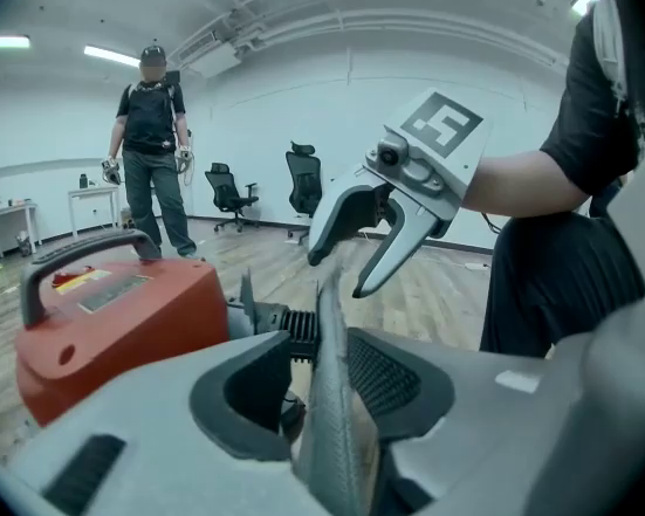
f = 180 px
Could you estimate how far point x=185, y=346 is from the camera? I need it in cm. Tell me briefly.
Roughly 9.1 cm.
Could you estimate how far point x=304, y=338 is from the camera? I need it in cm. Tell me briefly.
Roughly 14.8 cm.
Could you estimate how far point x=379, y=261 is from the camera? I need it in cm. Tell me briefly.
Roughly 14.2 cm.
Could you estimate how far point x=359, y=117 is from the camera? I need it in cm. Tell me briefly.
Roughly 201.0 cm.
